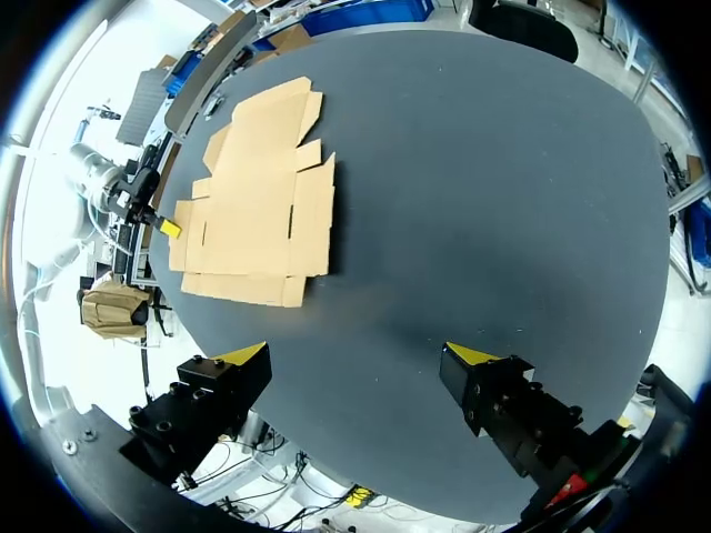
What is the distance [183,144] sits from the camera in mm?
562

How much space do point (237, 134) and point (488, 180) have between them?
425 millimetres

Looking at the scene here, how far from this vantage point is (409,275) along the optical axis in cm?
21.9

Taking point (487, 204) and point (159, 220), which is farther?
point (159, 220)

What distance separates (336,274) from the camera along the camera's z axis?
0.252m

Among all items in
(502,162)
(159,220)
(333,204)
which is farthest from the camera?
(159,220)

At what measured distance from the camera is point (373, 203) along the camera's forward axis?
242 millimetres

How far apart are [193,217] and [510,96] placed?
53.5 centimetres

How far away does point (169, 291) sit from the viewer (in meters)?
0.451

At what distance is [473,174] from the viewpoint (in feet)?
0.655

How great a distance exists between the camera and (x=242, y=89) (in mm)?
437

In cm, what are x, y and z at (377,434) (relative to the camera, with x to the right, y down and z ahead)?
(2.1, 18.7, 21.1)

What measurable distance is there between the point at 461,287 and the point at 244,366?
7.18 inches

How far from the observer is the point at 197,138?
0.508 metres

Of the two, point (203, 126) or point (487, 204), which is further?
point (203, 126)

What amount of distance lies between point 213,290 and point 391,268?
278 mm

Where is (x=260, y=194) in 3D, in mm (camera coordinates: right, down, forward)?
(-137, -101, 298)

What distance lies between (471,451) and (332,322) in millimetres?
214

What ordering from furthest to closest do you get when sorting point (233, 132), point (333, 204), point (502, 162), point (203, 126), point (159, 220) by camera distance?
point (203, 126), point (233, 132), point (159, 220), point (333, 204), point (502, 162)

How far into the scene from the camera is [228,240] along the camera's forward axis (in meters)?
0.310

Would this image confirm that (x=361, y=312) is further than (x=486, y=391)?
Yes

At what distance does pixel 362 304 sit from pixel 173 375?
3.051m

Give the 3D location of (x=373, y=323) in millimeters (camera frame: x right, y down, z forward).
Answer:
(16, 56, 228)
